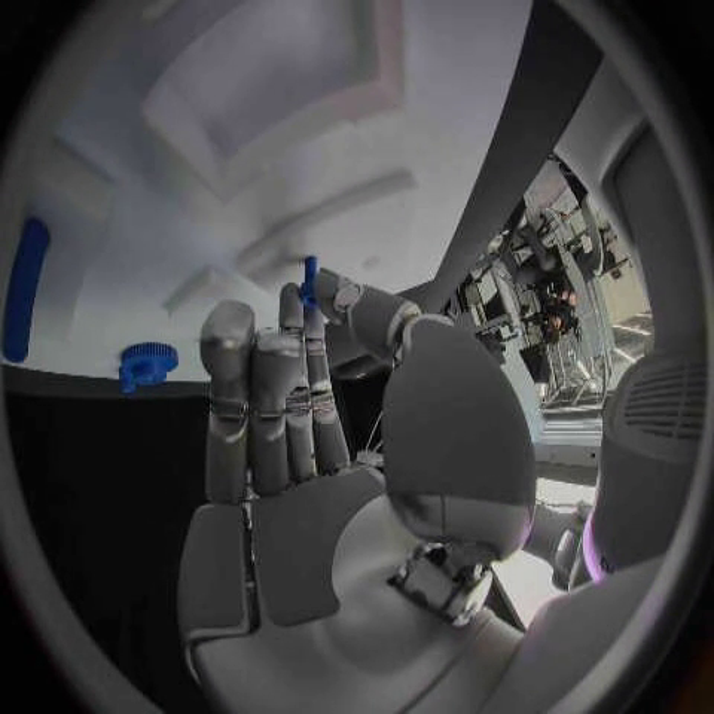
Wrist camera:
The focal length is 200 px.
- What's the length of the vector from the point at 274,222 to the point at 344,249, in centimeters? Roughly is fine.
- 5 cm or so.
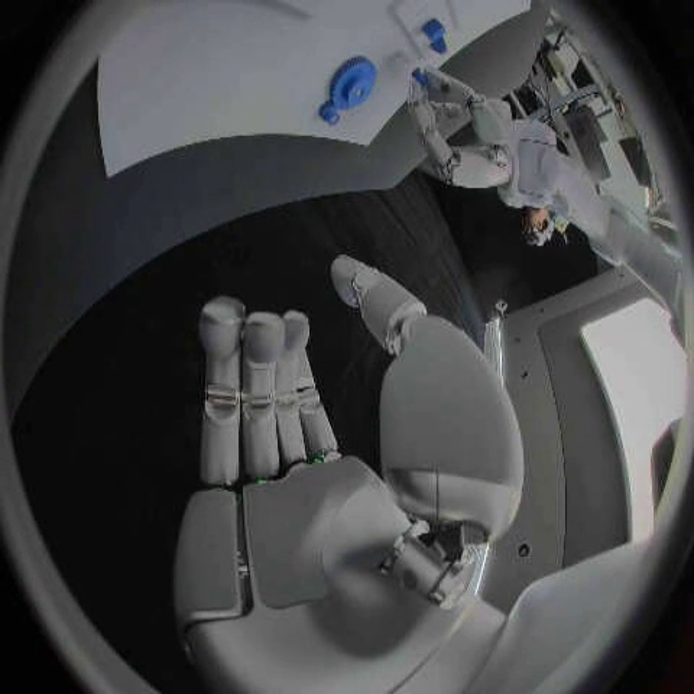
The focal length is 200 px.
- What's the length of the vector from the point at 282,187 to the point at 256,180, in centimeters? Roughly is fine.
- 6 cm or so.
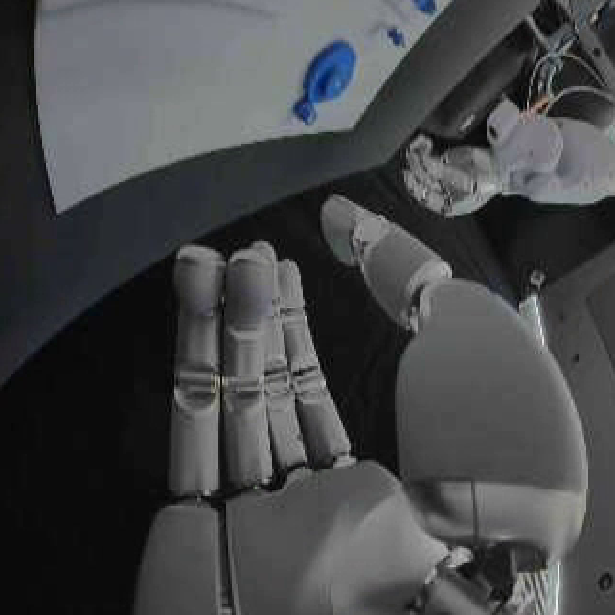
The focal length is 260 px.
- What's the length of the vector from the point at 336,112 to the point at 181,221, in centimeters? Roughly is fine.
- 23 cm or so.
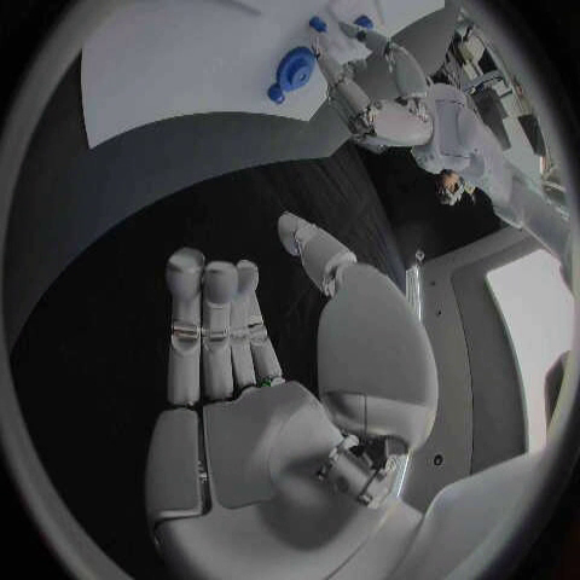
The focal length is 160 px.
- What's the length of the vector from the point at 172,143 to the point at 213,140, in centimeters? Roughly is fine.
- 7 cm or so.
